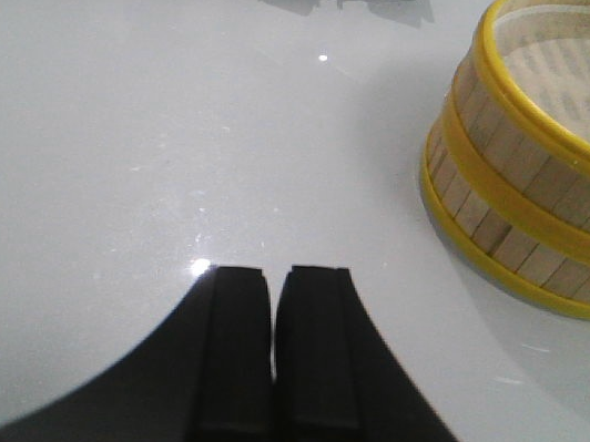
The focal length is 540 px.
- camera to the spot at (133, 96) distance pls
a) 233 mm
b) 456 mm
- b)
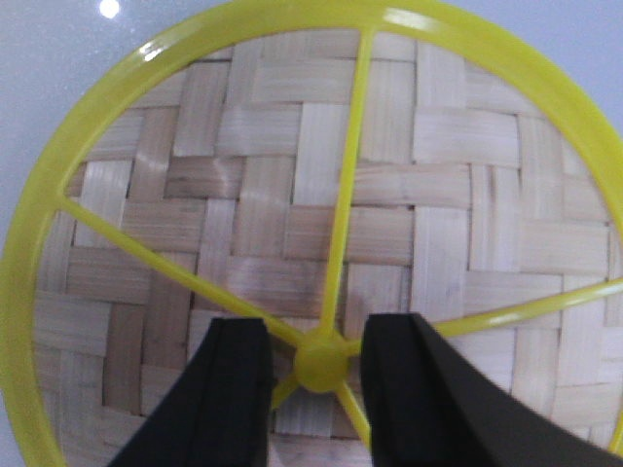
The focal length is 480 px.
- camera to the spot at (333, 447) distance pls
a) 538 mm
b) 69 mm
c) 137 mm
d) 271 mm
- c)
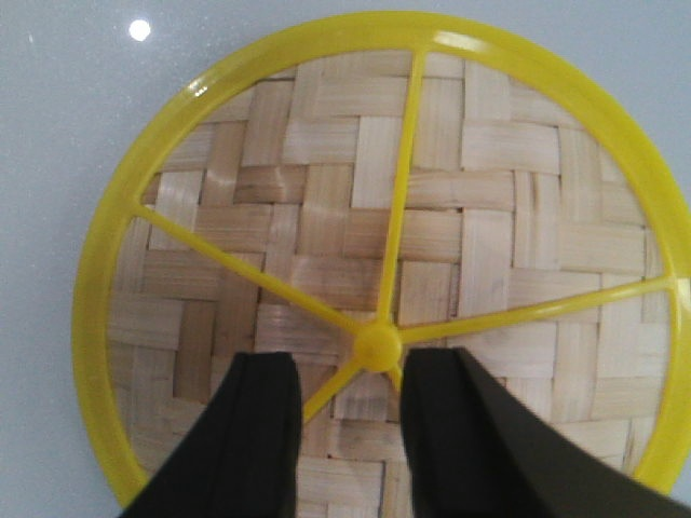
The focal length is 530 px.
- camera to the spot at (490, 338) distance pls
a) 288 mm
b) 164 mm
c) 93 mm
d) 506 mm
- b)
